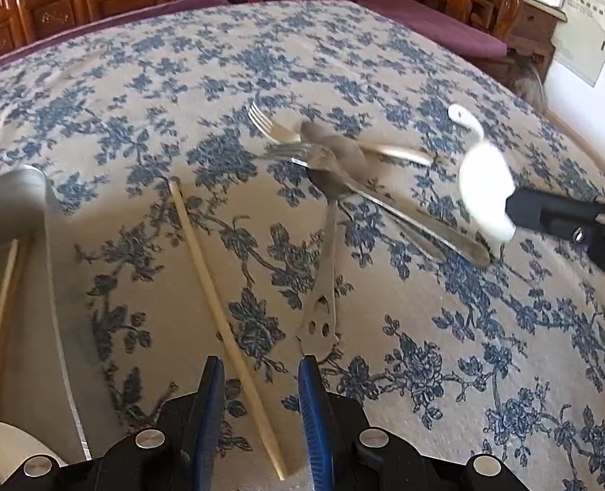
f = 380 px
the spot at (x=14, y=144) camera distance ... 27.0cm.
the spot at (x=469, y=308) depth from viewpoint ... 20.4cm.
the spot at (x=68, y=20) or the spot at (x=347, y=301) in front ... The spot at (x=347, y=301).
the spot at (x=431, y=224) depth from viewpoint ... 23.6cm.
